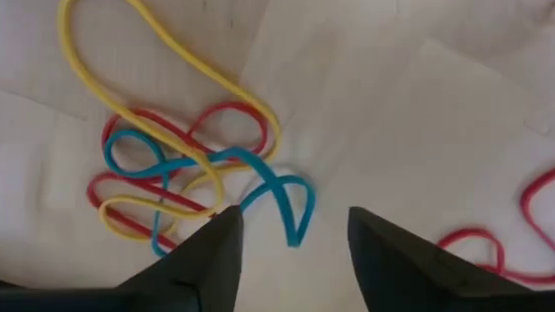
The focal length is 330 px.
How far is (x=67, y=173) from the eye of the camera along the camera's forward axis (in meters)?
0.131

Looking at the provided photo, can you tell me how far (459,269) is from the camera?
0.068m

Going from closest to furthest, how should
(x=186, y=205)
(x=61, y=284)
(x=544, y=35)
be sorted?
(x=544, y=35)
(x=186, y=205)
(x=61, y=284)

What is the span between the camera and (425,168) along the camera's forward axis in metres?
0.123

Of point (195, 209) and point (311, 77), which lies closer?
point (311, 77)

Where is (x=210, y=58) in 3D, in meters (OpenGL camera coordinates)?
(-0.021, 0.031, -0.105)

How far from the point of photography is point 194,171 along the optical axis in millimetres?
128

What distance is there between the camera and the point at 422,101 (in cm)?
11.0

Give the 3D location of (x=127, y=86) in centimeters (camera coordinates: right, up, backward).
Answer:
(-5.1, 2.4, -11.0)

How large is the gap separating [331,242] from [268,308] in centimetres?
5.9

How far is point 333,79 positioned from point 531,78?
61mm

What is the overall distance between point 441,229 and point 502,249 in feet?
0.099

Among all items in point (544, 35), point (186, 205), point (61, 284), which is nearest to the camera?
point (544, 35)

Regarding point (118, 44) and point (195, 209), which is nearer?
point (118, 44)

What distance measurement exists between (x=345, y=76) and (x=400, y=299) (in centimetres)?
6.6

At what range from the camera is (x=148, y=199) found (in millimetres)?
136

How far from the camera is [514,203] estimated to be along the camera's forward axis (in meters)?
0.130

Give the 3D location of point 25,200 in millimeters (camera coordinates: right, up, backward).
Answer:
(-112, -20, -140)

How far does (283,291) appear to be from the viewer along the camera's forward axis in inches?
6.49

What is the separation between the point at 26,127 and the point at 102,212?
4.4cm

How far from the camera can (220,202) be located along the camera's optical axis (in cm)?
13.5

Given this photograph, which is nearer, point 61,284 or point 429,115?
point 429,115

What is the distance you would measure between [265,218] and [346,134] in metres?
0.050
